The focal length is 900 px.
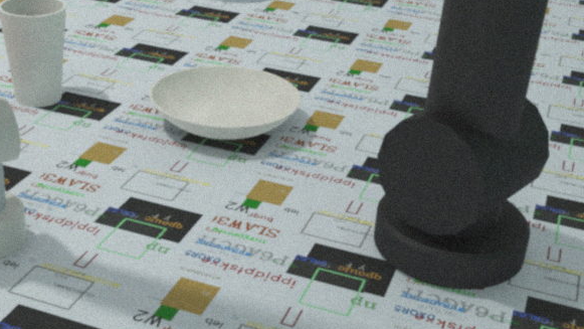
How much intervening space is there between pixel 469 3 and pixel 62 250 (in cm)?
38.6

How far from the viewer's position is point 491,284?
0.74 m

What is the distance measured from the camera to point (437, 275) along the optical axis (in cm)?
73.6

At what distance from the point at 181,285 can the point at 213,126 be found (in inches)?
8.94

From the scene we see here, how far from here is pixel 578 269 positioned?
0.78 meters

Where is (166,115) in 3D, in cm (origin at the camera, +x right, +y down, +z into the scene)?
(-13.0, -5.1, 92.2)

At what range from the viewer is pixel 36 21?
938 millimetres

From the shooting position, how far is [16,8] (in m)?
0.99

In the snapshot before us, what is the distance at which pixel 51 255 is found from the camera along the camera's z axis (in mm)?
743

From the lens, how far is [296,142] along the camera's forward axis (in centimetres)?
96.0

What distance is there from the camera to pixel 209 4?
1.35 metres

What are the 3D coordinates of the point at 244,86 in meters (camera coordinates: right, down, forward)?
(-0.055, -0.091, 1.038)

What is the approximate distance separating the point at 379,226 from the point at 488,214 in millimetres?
91

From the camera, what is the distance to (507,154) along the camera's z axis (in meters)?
0.71

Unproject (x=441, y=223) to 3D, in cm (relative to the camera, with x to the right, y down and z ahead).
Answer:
(12.0, 4.7, 72.4)
